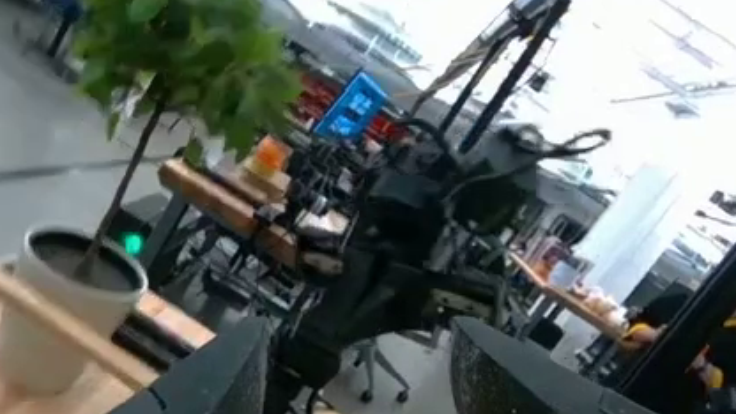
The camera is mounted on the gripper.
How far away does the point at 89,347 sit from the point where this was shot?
About 391 mm

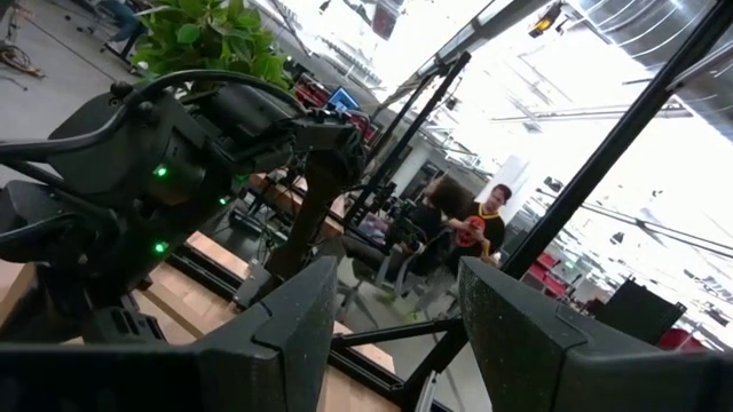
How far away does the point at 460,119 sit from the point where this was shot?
About 5211 mm

